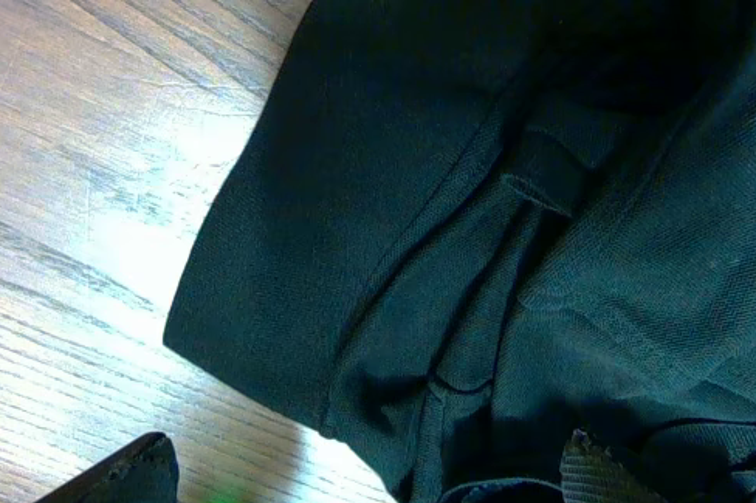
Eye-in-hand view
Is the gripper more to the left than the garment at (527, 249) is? yep
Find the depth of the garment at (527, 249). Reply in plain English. About 14.8cm from the camera.
